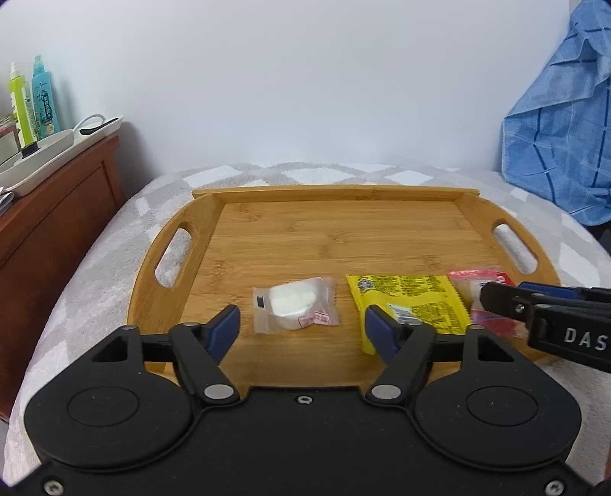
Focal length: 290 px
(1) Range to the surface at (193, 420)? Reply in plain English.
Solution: Approximately 5.0 cm.
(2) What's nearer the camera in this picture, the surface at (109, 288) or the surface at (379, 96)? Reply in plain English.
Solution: Should be the surface at (109, 288).
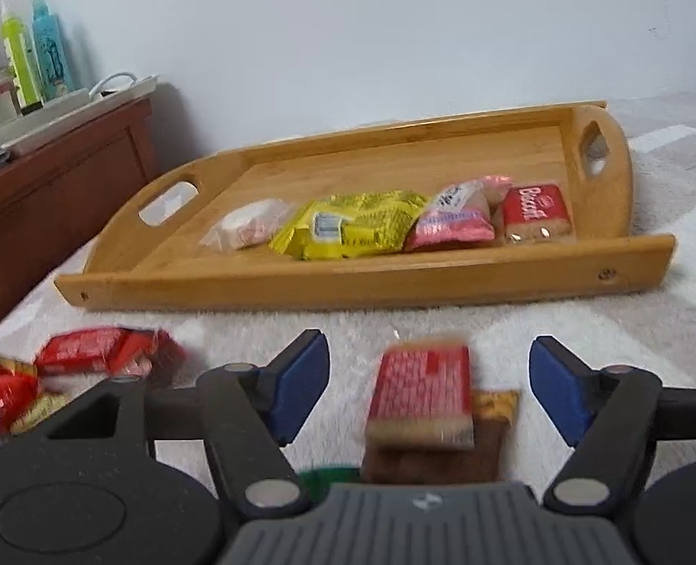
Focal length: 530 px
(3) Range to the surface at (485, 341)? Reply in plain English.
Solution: Approximately 22.6 cm.
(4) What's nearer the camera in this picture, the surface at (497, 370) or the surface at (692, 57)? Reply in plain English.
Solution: Should be the surface at (497, 370).
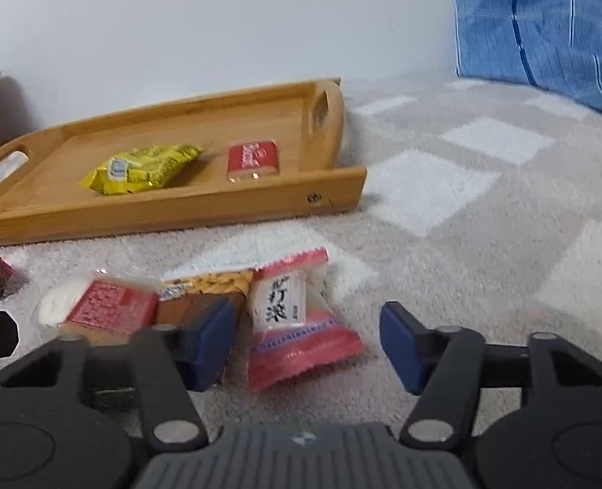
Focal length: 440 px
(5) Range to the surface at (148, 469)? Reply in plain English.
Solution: Approximately 5.1 cm.
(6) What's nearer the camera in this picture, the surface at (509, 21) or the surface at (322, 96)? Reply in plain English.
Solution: Should be the surface at (322, 96).
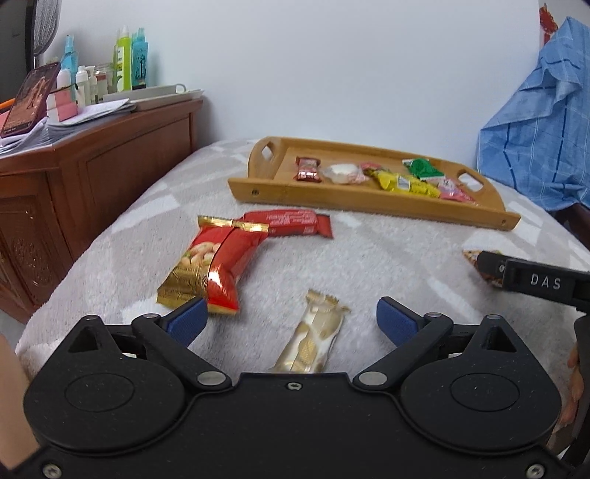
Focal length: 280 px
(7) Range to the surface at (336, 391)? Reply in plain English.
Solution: Approximately 5.7 cm.
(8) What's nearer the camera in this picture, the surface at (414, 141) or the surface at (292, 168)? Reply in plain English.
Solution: Should be the surface at (292, 168).
